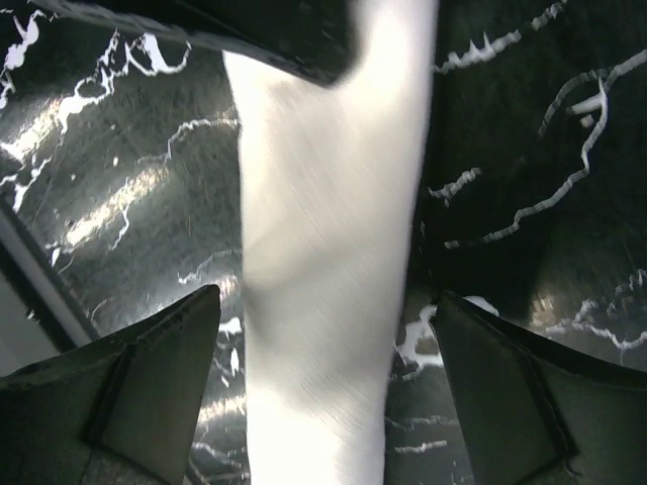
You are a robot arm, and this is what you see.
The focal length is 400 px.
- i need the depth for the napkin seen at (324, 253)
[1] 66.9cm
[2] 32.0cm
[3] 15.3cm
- 3
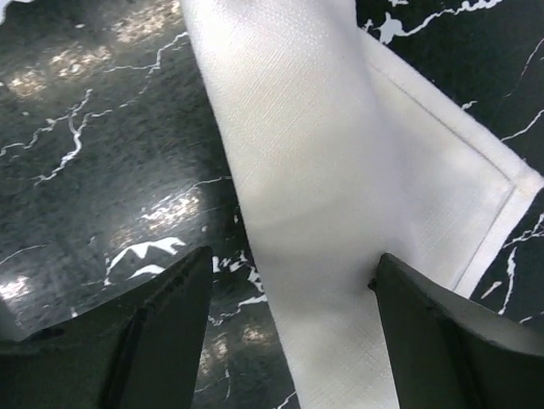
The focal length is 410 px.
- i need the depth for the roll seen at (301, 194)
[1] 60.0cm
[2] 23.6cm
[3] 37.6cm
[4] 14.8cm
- 4
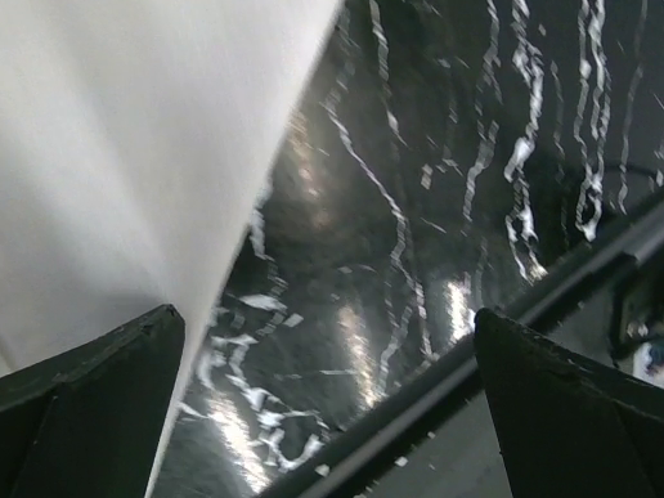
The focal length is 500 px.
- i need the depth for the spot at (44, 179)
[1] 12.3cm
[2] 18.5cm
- 1
